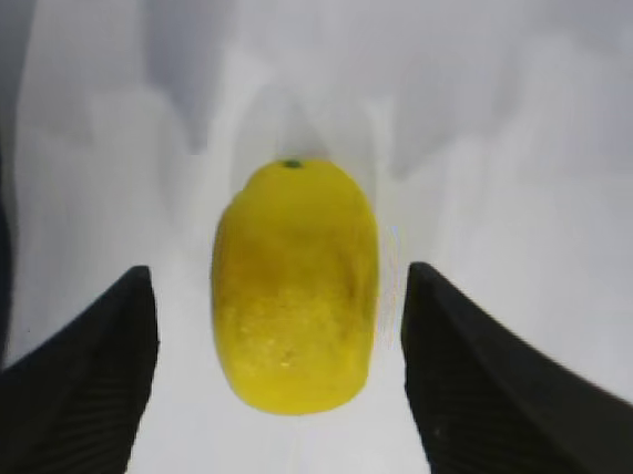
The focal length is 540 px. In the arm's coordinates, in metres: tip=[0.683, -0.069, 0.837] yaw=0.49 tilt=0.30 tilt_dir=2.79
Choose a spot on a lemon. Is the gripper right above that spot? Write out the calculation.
Lemon: pixel (294, 260)
Where the gripper would land: (286, 278)
Gap right in the picture ≈ 0.002 m
Gap up in the picture ≈ 0.004 m
Picture right, in the arm's axes = (cos(yaw), sin(yaw)) = (cos(0.49), sin(0.49)) = (0.882, 0.471)
Picture up, in the arm's axes = (-sin(yaw), cos(yaw)) = (-0.471, 0.882)
Move = gap right × picture right + gap up × picture up = 0.002 × (0.882, 0.471) + 0.004 × (-0.471, 0.882) = (0.000, 0.004) m
Target = tip + move = (0.683, -0.069) + (0.000, 0.004) = (0.683, -0.065) m
Length of the move = √(0.000² + 0.004²) = 0.004 m
Lined up (within 0.02 m)? 0.004 < 0.02, so yes
